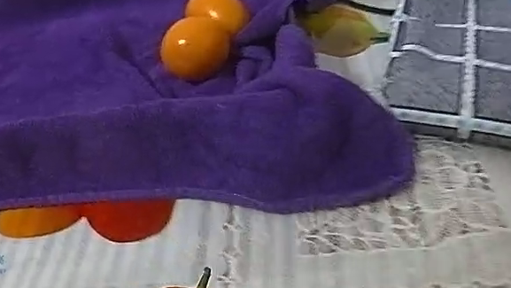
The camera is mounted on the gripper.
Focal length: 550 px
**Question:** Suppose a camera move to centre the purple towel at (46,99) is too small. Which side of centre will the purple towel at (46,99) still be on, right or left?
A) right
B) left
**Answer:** B

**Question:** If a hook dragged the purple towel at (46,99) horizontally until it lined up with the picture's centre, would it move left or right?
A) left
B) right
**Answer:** B

